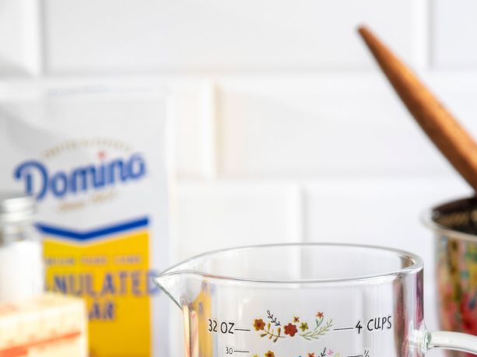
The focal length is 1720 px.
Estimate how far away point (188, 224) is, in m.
1.166
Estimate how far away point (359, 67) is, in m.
1.130
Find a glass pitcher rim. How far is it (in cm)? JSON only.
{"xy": [289, 281], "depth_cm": 66.8}
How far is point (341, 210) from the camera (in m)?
1.161
